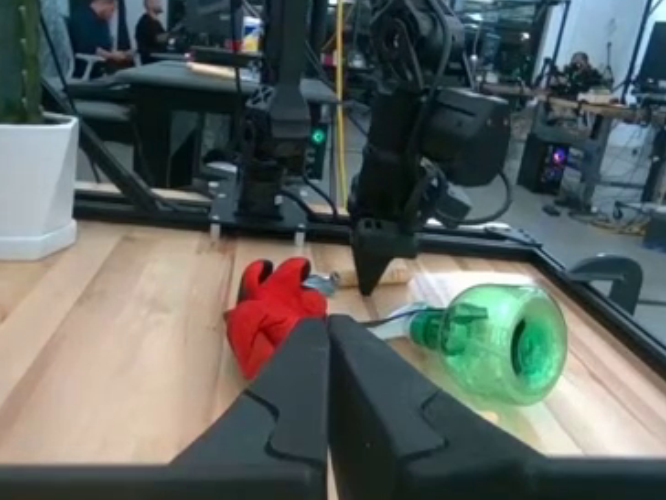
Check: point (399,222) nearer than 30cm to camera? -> no
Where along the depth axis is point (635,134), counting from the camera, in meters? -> ~5.357m
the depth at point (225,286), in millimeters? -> ~602mm
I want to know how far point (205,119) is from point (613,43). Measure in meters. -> ~5.514m
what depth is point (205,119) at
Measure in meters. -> ~1.255m
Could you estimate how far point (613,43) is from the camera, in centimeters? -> ~569.2cm
